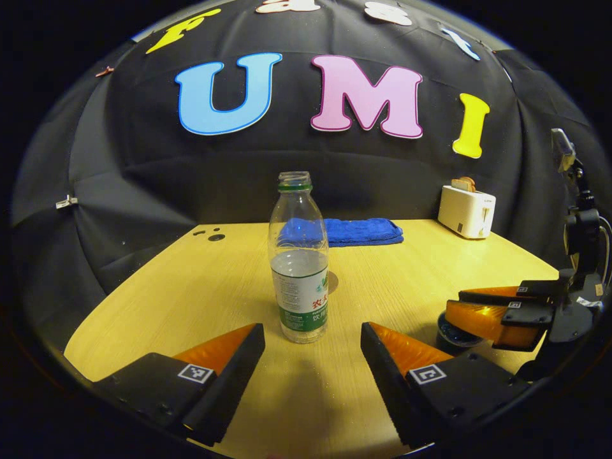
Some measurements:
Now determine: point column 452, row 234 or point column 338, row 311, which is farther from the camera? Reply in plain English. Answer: Of point column 452, row 234 and point column 338, row 311, the one with the larger depth is point column 452, row 234.
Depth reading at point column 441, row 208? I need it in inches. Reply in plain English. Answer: From where the picture was taken, point column 441, row 208 is about 25.1 inches away.
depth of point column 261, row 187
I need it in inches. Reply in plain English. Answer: The camera is separated from point column 261, row 187 by 23.4 inches.
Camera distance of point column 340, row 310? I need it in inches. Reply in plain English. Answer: From where the picture was taken, point column 340, row 310 is about 11.5 inches away.
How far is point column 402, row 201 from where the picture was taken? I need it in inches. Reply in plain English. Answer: In this image, the depth of point column 402, row 201 is roughly 24.8 inches.
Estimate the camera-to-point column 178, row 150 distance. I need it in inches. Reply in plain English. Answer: Point column 178, row 150 is at a depth of 19.8 inches.
